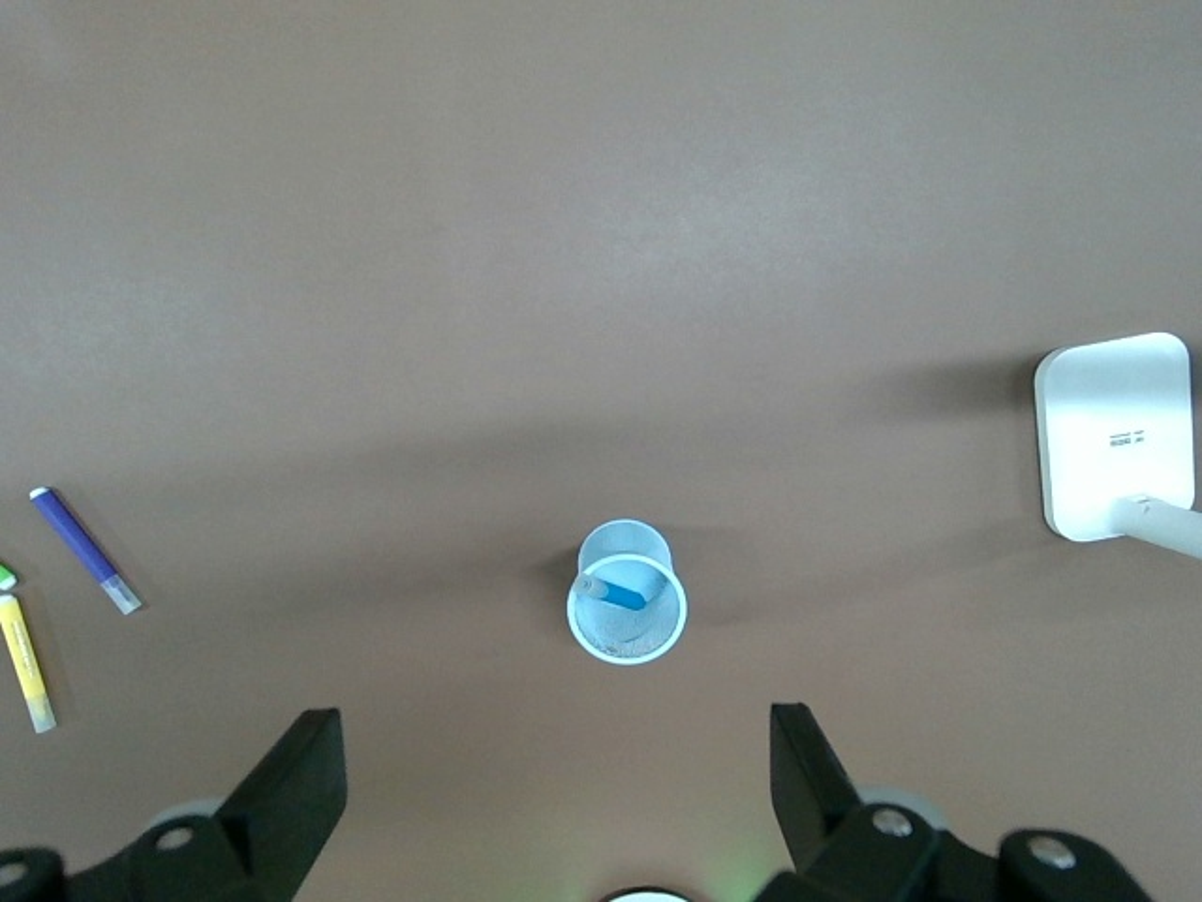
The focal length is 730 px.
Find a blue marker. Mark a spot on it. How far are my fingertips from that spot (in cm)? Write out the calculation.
Where the fingertips would meet: pixel (557, 718), depth ≈ 16.4 cm
Blue marker: pixel (47, 502), depth ≈ 62.6 cm
Forward = object depth - fingertip depth = 62.6 - 16.4 = 46.2 cm
Right of the fingertips ≈ -47.4 cm
Down from the fingertips ≈ -1.7 cm
Distance = √(forward² + right² + down²) = √(46.2² + (-47.4)² + (-1.7)²) = 66.2 cm
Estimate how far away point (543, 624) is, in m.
0.653
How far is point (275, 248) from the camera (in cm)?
59.4
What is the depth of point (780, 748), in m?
0.140
